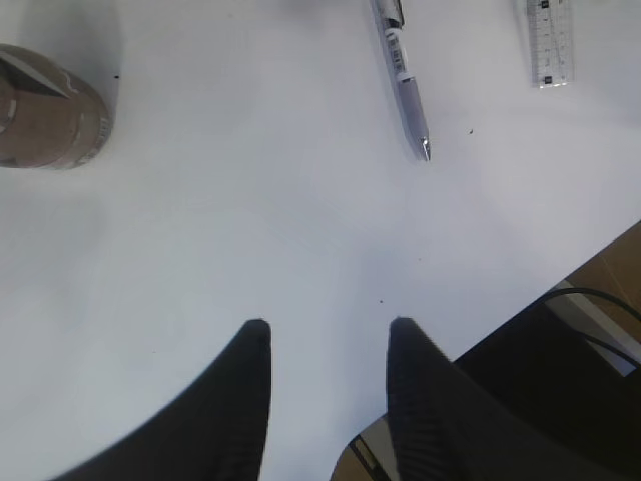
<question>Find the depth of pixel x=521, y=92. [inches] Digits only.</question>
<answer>13.6</answer>
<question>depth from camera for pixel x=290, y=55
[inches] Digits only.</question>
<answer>12.7</answer>
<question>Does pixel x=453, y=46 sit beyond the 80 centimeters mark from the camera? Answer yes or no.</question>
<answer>No</answer>
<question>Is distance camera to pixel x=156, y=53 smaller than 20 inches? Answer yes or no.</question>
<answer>Yes</answer>
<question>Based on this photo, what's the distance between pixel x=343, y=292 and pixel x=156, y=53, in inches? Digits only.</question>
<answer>7.8</answer>
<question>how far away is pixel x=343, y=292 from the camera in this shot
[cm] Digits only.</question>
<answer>34.4</answer>
